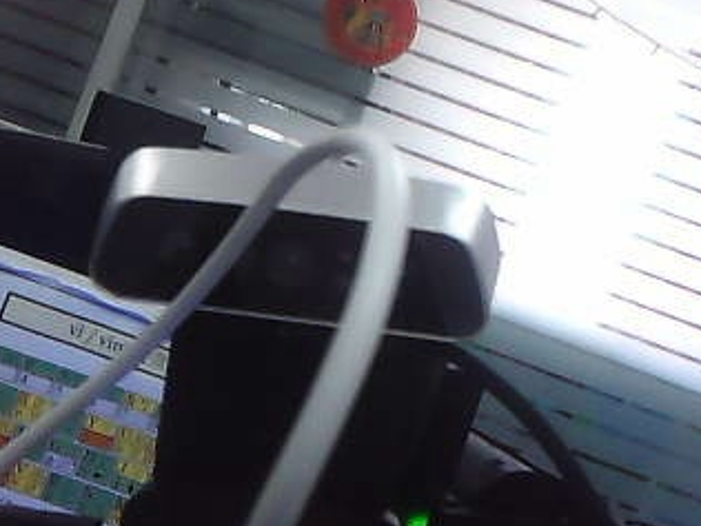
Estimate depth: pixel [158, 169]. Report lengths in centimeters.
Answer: 18.2 centimeters
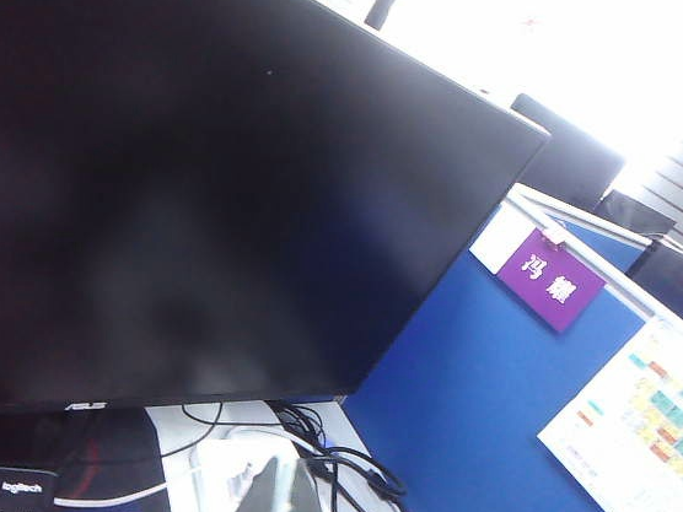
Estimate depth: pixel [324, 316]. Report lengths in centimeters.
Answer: 52.5 centimeters
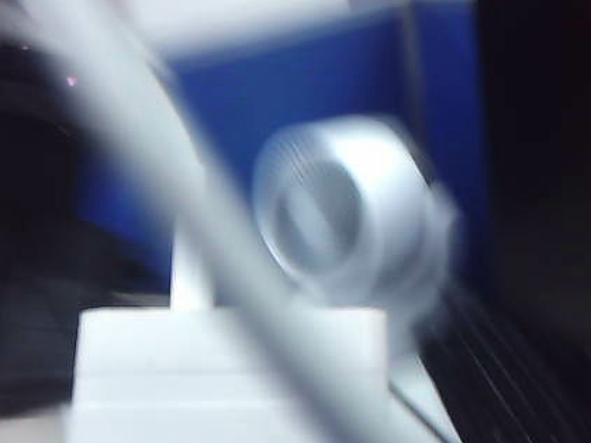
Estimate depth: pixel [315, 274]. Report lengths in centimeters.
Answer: 77.7 centimeters
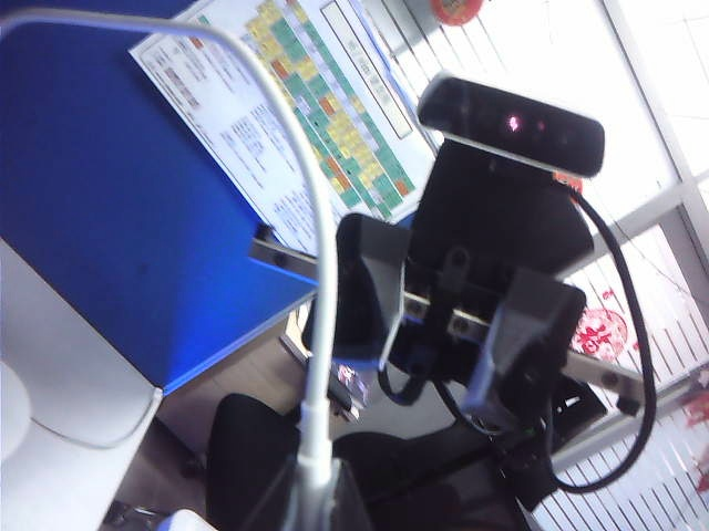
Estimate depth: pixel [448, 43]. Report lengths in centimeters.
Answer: 171.1 centimeters
